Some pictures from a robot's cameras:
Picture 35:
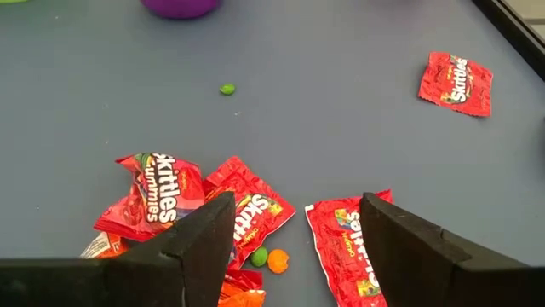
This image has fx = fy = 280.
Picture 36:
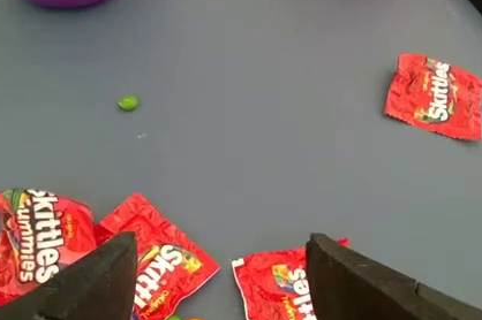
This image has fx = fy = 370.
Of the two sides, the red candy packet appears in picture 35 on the right.
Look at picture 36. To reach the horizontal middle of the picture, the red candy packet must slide left.
